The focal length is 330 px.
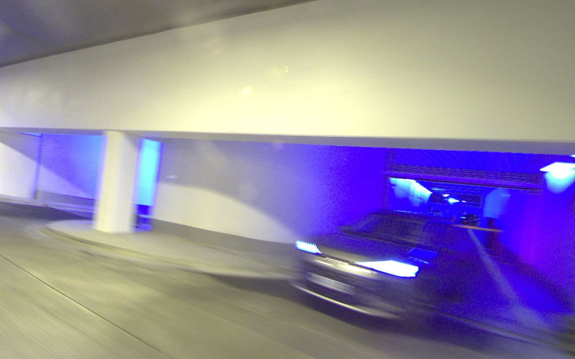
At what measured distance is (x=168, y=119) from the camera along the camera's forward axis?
6736 mm

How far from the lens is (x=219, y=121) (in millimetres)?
6041

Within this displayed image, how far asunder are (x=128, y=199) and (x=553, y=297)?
9.69 m

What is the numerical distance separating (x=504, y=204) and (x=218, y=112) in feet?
49.4

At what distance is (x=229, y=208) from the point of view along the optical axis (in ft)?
25.9

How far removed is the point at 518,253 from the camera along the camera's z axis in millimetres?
11241

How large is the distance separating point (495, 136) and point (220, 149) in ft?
19.1

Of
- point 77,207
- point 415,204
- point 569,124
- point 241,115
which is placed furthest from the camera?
point 415,204

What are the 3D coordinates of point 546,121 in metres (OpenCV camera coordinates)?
(2.81, -0.60, 3.67)

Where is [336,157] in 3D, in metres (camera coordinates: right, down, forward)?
(1.22, -0.53, 8.37)

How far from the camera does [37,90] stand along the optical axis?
991 cm

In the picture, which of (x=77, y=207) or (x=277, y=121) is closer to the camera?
(x=277, y=121)

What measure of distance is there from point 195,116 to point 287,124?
207 centimetres

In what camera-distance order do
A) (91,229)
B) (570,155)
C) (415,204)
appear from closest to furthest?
1. (570,155)
2. (91,229)
3. (415,204)

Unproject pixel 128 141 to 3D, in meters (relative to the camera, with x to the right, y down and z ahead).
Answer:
(-3.73, -0.85, 7.81)

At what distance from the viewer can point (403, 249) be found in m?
4.83

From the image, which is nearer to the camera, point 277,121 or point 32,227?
point 277,121

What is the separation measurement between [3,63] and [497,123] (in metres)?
14.0

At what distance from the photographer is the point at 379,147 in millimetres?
5201

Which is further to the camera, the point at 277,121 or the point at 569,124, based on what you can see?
the point at 277,121

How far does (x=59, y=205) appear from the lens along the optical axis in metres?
12.5

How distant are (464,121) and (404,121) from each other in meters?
0.70

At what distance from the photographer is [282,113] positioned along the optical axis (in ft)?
17.5
